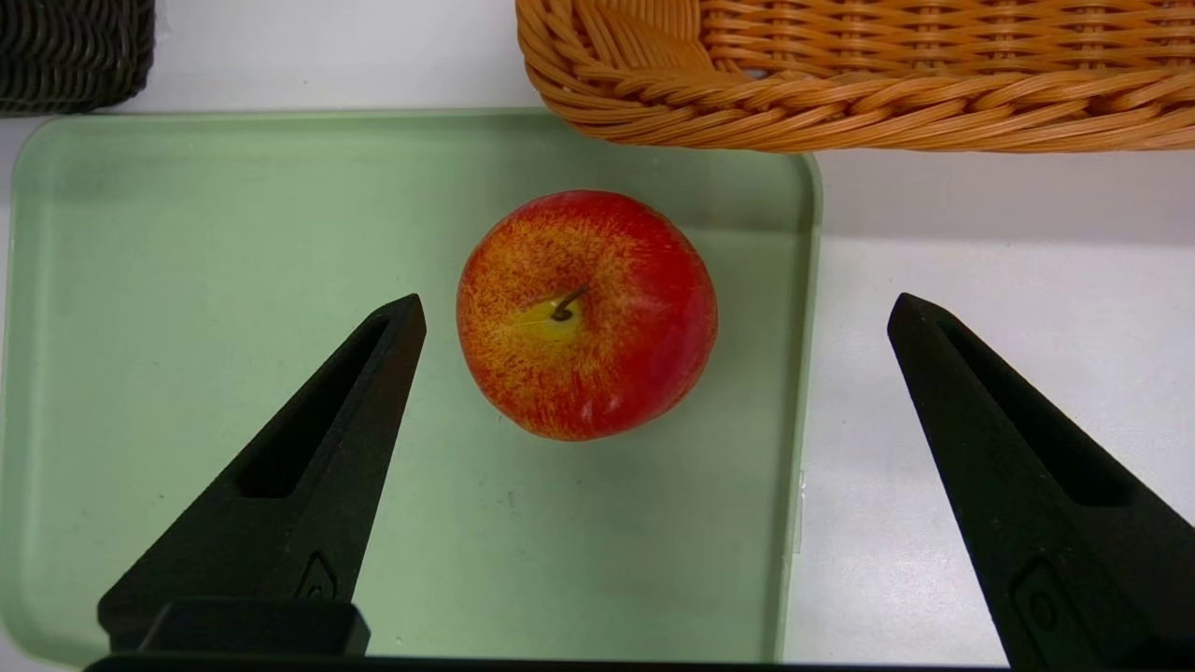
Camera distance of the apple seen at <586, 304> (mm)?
168
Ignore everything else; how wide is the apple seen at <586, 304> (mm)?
75
